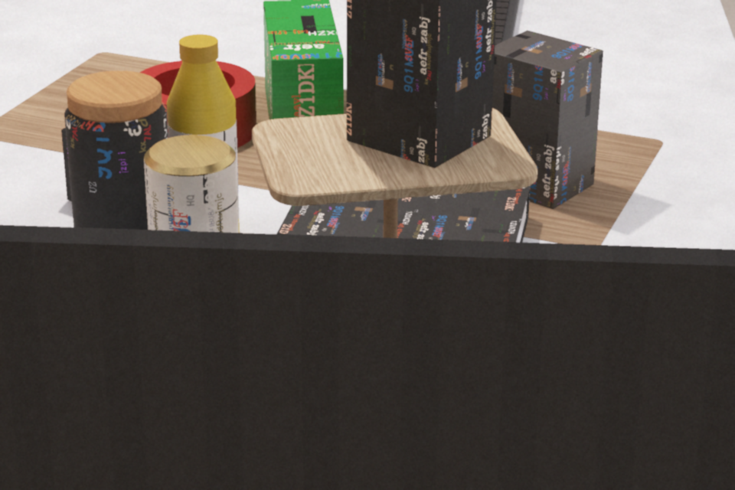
Input: Guess how far the box at <551, 109> is from the lens. (Unit: m)
Output: 1.38 m
Input: Which is the closer of the two, the point at <318, 48> or the point at <101, 213>?
Output: the point at <101, 213>
Input: Which of the point at <609, 120> and the jar at <112, 146> is at the greater distance from the camera?
Output: the point at <609, 120>
Input: Report the depth difference of the point at <237, 102> with respect to the point at <469, 138>. (Unit: m)
Output: 0.37 m
Input: which one closer to camera, the point at <551, 106> or the point at <86, 345>?
Output: the point at <86, 345>
